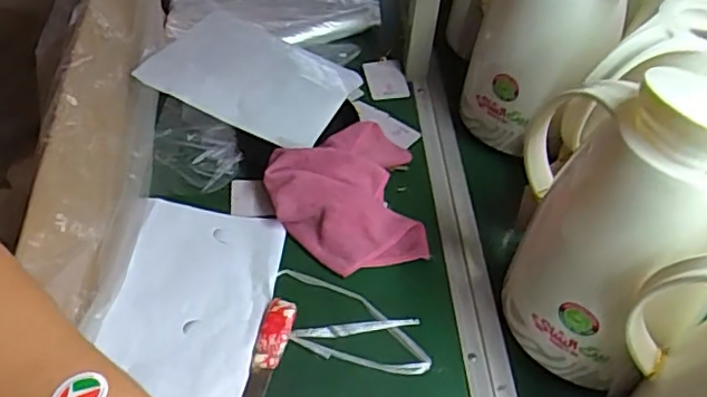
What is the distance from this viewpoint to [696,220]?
41.7cm

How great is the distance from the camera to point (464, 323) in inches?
23.06

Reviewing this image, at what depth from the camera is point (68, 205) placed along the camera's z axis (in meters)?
0.53

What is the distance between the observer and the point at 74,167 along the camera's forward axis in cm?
57.0

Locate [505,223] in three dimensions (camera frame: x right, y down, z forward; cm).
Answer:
(16.0, 2.6, 66.1)

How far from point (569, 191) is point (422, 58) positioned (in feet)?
1.25

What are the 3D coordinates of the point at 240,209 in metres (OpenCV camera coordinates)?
(-0.121, 0.011, 0.674)

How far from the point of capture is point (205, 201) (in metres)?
0.67

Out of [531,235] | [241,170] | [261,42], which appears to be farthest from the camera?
[261,42]

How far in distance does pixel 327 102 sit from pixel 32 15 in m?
0.42

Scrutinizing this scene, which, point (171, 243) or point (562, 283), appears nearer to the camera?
point (562, 283)

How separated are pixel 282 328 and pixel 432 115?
37.3cm

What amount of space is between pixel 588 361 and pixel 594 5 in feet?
1.18

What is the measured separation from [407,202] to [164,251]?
0.859ft

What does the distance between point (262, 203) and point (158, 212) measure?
0.11 m

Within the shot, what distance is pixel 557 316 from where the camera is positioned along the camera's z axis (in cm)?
51.6

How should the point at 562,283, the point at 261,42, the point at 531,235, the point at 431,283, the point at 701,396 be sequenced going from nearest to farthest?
the point at 701,396, the point at 562,283, the point at 531,235, the point at 431,283, the point at 261,42

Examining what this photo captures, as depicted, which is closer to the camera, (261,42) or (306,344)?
(306,344)

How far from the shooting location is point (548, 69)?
68.6 centimetres

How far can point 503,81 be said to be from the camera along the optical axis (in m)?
0.70

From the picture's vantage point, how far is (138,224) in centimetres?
63.2

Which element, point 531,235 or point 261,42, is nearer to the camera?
point 531,235

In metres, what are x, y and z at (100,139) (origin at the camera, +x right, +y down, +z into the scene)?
(-0.250, -0.058, 0.623)
